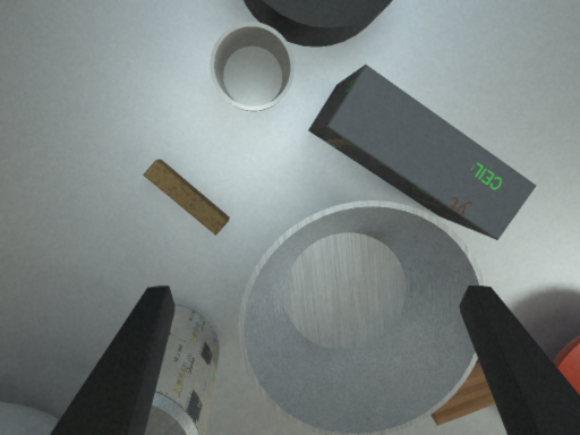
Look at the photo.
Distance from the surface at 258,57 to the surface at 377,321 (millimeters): 209
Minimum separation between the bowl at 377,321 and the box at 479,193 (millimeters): 7
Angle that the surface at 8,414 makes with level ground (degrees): 66
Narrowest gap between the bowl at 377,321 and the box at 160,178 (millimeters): 41
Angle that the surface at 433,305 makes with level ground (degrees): 59
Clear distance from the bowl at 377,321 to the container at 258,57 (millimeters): 69
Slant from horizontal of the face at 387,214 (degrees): 68
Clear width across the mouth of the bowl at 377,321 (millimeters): 148
